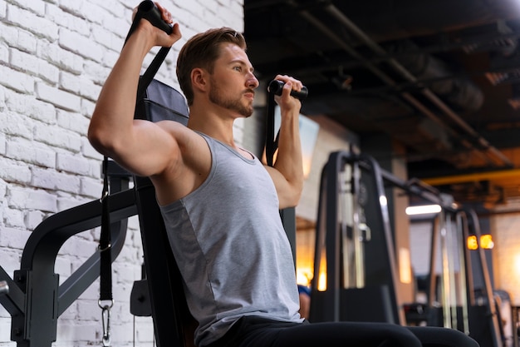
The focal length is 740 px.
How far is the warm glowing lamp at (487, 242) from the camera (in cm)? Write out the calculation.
Edge pixels: (487, 234), (487, 249)
Actual size ≈ 16.9 cm
Apparent size = 249 - 234 = 15 px
Distance from the camera = focal length * actual size / apparent size = 740 * 16.9 / 15 = 833.7 cm
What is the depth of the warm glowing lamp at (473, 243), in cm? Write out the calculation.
Edge pixels: (472, 235), (473, 250)
Actual size ≈ 15.3 cm
Apparent size = sqrt((473 - 472)^2 + (250 - 235)^2) = 15 px
Distance from the camera = focal length * actual size / apparent size = 740 * 15.3 / 15 = 754.8 cm
